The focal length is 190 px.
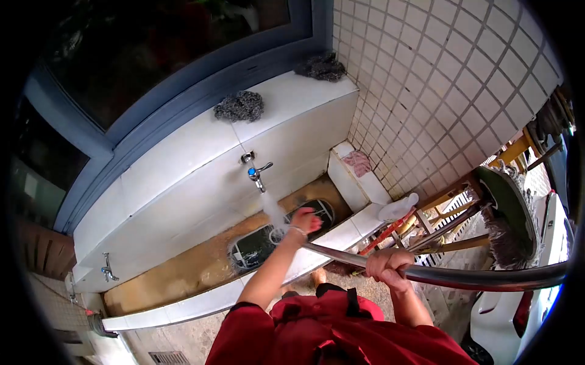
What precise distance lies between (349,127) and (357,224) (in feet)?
1.220

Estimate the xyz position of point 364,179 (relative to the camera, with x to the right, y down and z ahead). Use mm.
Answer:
(264, 6, 687)

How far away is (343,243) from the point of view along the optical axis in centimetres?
59.8

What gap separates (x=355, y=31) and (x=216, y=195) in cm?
67.1

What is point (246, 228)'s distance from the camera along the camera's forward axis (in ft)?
2.922

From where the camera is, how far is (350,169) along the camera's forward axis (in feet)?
2.336

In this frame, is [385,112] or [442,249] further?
[442,249]

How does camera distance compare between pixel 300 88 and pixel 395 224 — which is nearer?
pixel 300 88

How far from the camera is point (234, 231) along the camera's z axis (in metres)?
0.901

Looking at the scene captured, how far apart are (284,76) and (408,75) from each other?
34.5cm

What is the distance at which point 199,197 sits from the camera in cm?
56.3

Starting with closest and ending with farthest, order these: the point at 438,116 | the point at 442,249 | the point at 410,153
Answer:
the point at 438,116, the point at 410,153, the point at 442,249

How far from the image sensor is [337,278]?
1.212 metres

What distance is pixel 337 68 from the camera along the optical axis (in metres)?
0.477

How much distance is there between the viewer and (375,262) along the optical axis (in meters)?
0.257

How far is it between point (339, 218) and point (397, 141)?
52.8 centimetres

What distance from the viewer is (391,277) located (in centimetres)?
21.3

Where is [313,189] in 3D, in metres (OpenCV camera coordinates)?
(0.092, 0.062, 0.961)

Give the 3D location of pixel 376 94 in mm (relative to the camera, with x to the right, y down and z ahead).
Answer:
(228, -236, 457)

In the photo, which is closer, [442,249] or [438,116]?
[438,116]

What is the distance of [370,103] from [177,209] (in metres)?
0.714

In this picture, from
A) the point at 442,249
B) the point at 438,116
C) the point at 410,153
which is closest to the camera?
the point at 438,116

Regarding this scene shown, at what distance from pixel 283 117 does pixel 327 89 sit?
16.0cm
